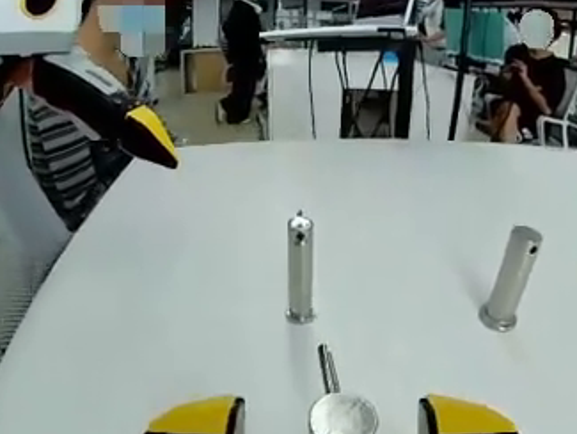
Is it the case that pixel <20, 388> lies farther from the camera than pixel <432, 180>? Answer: no
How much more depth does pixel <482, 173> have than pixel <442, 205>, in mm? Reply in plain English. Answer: Pixel <482, 173> is farther by 89 mm.
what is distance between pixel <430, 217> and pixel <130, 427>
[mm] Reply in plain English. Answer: Roughly 296 mm.
